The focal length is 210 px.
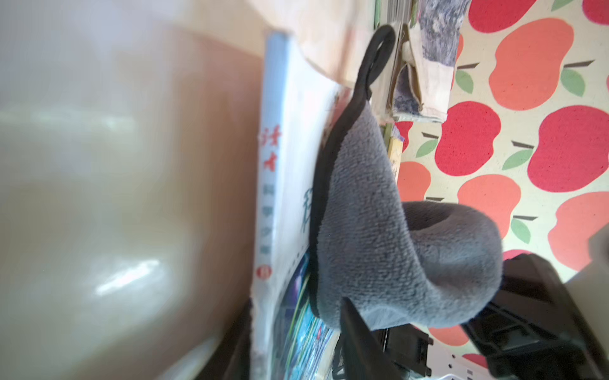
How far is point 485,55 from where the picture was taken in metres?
0.54

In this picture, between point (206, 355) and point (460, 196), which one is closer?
point (206, 355)

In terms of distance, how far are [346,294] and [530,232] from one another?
73.3cm

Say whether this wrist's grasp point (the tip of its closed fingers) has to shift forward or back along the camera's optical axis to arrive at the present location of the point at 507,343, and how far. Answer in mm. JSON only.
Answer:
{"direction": "forward", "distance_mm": 51}

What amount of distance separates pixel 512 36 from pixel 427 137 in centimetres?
27.4

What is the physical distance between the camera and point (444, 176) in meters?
0.62

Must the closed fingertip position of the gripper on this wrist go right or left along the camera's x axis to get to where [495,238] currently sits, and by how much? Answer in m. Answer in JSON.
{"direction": "right", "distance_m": 0.096}

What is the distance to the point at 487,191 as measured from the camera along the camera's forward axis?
579 millimetres

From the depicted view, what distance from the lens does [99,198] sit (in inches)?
1.57

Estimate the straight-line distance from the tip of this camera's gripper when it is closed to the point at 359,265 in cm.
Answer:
3.2

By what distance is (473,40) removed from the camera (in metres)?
0.55

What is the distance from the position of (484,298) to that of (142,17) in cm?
15.7

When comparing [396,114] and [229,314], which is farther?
[396,114]

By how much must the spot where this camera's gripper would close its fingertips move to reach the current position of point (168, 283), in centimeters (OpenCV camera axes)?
(-3.5, -2.6, -3.9)

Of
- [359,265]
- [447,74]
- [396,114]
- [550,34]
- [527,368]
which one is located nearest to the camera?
[359,265]

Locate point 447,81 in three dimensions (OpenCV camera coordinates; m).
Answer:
(0.296, -0.198, 0.429)

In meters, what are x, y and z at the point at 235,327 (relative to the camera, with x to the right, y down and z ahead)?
(-0.022, 0.046, 0.074)

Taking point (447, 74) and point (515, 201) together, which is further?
point (515, 201)

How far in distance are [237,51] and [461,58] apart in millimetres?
729

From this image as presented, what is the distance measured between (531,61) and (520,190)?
29.4cm

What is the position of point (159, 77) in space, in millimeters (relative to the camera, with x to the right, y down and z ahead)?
(-29, -21, 44)

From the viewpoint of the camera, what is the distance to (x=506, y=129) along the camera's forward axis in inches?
21.41

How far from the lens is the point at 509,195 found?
0.56m

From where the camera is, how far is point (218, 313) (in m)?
0.08

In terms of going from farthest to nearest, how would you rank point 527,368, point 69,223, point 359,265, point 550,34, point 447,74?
point 550,34 > point 447,74 > point 527,368 > point 359,265 > point 69,223

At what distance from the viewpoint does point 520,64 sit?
1.692ft

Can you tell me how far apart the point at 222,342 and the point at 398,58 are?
16.88 inches
